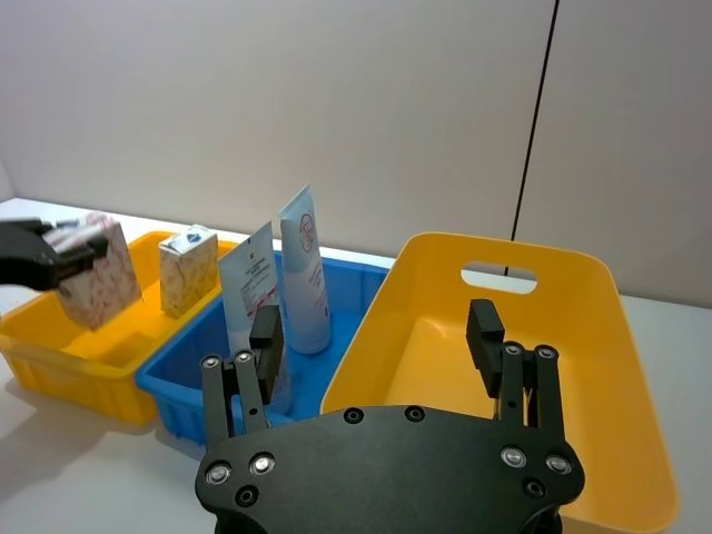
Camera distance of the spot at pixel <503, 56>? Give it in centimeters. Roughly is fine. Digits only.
45

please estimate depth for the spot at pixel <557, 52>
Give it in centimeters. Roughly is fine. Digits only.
43

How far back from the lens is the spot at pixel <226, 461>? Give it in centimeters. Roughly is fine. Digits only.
12

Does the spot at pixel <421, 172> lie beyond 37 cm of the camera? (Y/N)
Y

